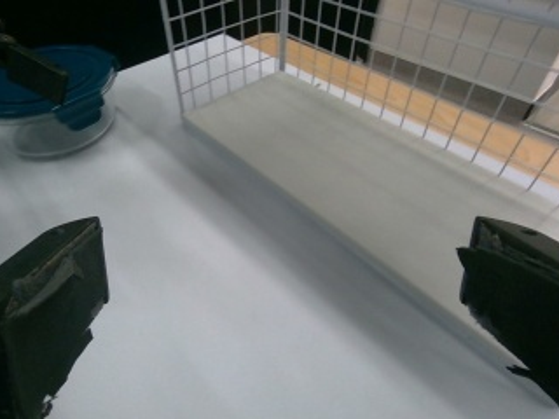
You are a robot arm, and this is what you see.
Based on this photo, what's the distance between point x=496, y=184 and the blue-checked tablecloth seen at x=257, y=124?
I don't see any blue-checked tablecloth in this image.
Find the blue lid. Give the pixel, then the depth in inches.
x=88, y=70, 14.9 inches
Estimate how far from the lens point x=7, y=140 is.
14.6 inches
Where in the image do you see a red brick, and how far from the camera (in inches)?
I'd need a view that shows the red brick, and this one doesn't.
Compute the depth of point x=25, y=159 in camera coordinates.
14.7 inches
